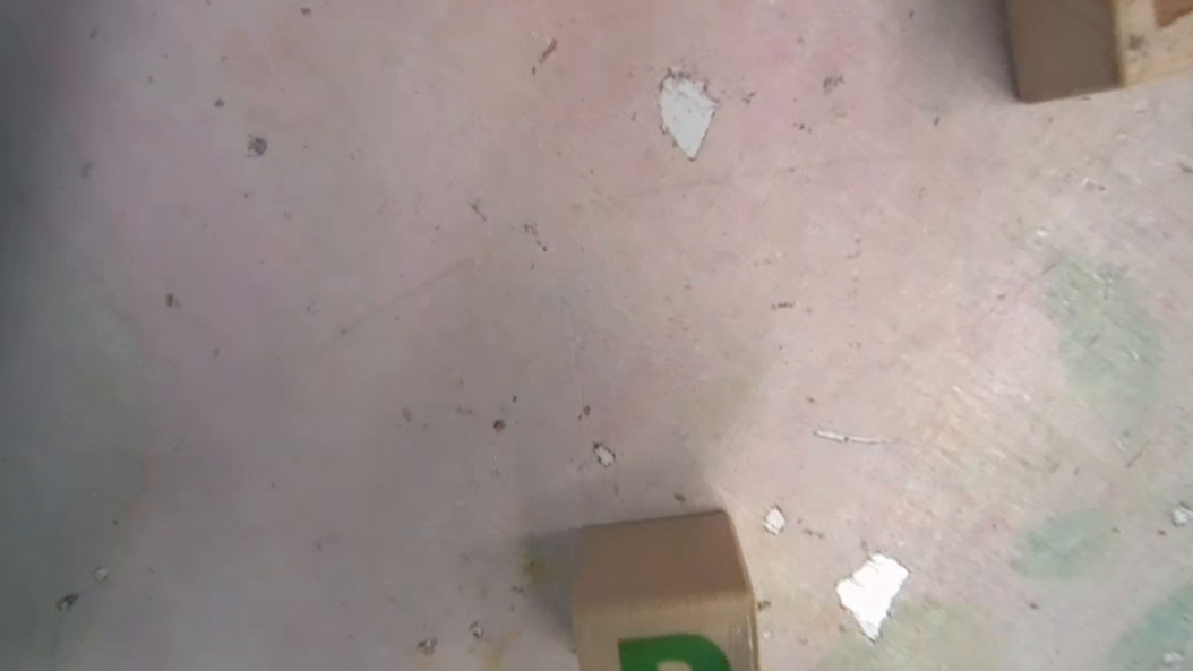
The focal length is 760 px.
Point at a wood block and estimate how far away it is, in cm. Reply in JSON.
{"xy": [663, 605], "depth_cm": 11.9}
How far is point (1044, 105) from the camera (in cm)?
12.9
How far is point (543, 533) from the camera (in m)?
0.144
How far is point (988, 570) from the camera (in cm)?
14.9
